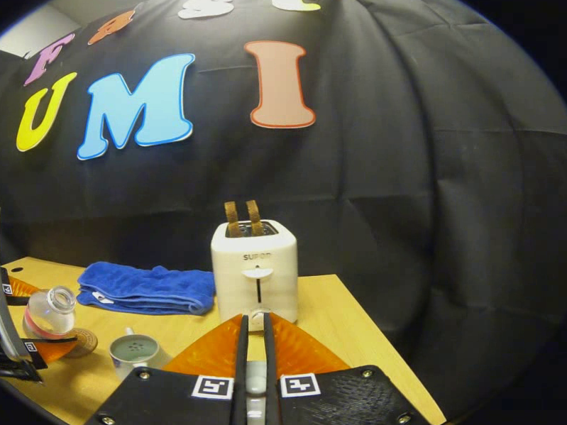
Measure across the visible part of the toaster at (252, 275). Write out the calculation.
Physical size ≈ 11.6 cm
Endpoints: (214, 277), (297, 273)
Apparent size = √((297 - 214)² + (277 - 273)²) = 83 px
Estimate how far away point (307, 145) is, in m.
0.502
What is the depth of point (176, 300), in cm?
37.2
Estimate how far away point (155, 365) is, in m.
0.167
